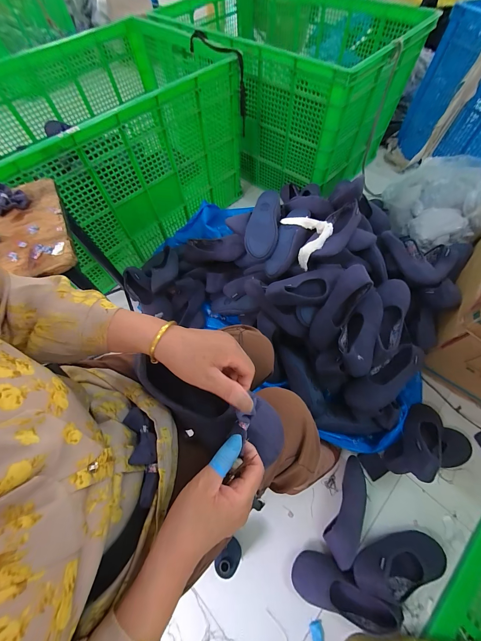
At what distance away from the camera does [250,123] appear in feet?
3.593

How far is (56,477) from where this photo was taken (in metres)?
0.195

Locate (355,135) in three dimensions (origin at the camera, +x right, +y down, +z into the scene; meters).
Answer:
(0.502, -0.807, 1.055)

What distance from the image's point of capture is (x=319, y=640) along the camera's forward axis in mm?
581

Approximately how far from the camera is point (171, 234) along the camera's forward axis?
117.9 centimetres

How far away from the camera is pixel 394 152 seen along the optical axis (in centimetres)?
143.2

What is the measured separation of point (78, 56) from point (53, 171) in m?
0.768

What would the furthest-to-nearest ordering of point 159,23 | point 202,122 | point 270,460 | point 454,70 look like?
point 454,70
point 159,23
point 202,122
point 270,460

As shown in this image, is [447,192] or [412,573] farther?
[447,192]

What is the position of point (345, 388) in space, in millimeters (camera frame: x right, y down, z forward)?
(310, 201, 711)

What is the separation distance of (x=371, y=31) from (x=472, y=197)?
97.0 centimetres

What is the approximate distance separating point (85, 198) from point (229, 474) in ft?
2.967

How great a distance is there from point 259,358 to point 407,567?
0.682m

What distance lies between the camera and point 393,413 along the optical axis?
67.6 centimetres

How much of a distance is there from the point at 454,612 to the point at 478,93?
1812 mm

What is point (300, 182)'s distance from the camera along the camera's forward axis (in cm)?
115.8

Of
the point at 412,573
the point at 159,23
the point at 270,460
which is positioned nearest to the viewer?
the point at 270,460

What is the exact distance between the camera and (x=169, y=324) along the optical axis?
288 mm

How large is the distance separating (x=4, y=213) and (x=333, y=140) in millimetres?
1071

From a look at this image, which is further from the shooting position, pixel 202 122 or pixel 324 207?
pixel 202 122

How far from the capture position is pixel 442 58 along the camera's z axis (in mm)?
1178

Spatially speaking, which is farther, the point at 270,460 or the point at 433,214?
the point at 433,214

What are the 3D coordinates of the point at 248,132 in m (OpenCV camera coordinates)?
(0.038, -0.874, 1.125)
